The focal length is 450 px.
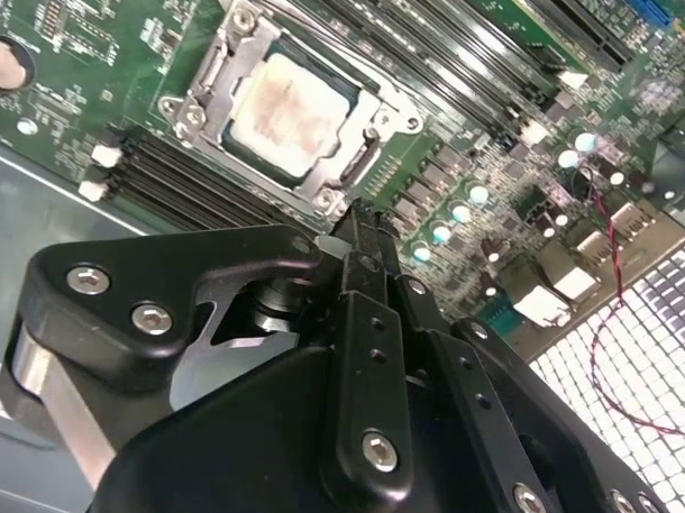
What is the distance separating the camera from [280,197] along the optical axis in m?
0.219

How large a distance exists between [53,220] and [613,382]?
26.6 cm

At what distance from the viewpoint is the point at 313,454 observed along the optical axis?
0.065 meters

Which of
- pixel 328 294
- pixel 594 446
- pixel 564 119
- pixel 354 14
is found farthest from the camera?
pixel 564 119

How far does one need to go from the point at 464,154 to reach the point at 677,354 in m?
0.116

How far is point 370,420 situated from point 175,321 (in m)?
0.034

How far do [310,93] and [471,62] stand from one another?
0.221 ft

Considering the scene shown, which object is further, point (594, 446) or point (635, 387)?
point (635, 387)

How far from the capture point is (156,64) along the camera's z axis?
188 millimetres

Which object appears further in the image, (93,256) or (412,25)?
(412,25)

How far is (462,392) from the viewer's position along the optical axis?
0.082 metres

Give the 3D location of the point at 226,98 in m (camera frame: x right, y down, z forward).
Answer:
(-0.050, -0.067, 0.188)

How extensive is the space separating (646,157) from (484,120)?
0.262 ft

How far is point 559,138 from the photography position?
201 millimetres

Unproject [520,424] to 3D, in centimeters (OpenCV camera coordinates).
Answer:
(3.9, 3.7, 9.8)

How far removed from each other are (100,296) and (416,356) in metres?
0.066

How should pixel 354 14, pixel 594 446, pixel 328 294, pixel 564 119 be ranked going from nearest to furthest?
pixel 594 446 < pixel 328 294 < pixel 354 14 < pixel 564 119

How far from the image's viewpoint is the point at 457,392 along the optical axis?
0.082 meters

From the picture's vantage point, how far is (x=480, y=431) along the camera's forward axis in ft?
0.241

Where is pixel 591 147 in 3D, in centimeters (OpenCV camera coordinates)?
(10.9, -4.8, 19.5)

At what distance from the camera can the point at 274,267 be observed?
100 millimetres

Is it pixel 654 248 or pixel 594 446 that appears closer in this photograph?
pixel 594 446

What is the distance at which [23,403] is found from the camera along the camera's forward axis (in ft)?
0.245
